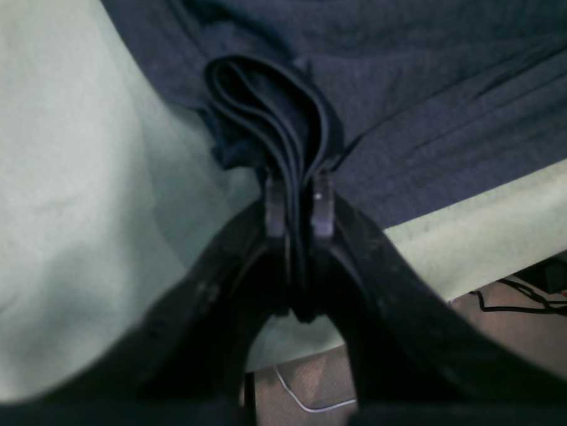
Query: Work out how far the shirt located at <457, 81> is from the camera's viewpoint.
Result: From where the picture was taken, the shirt located at <457, 81> is about 13.7 cm away.
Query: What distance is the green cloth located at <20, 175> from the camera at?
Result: From the look of it, the green cloth located at <20, 175> is 13.8 cm from the camera.
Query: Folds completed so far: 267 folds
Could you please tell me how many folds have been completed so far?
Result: 267 folds
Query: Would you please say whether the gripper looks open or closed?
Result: The gripper looks closed, with its dark fingers pinched together.
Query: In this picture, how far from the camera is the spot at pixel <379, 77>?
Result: In camera coordinates, the spot at pixel <379, 77> has a depth of 13.0 cm.
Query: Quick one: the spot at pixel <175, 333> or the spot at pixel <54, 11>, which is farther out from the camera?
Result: Of the spot at pixel <54, 11> and the spot at pixel <175, 333>, the more distant from the viewpoint is the spot at pixel <54, 11>.
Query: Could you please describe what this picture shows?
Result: A gripper with dark fingers is pinching a fold of dark navy fabric that lies over a pale greenish surface, with a brownish floor and some thin cables visible below.
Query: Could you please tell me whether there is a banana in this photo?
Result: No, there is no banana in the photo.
